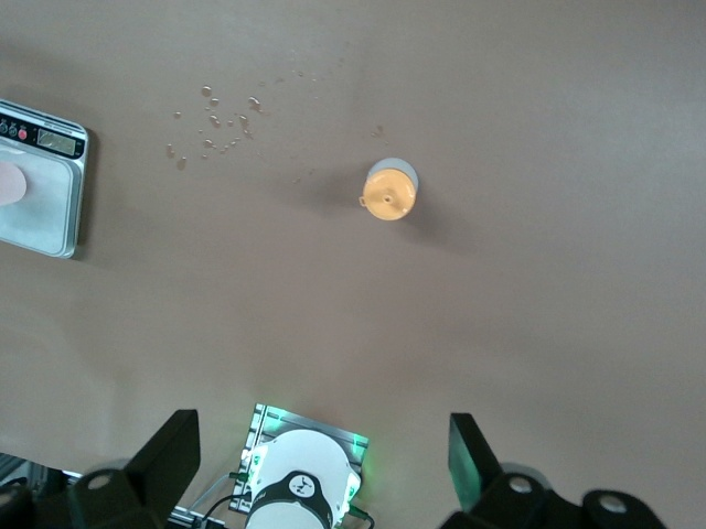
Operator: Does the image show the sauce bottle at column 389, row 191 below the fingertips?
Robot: No.
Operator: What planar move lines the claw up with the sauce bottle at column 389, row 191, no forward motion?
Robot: Right: 1.9 inches and up: 4.1 inches.
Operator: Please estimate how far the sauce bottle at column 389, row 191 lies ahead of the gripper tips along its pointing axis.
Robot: 11.1 inches.
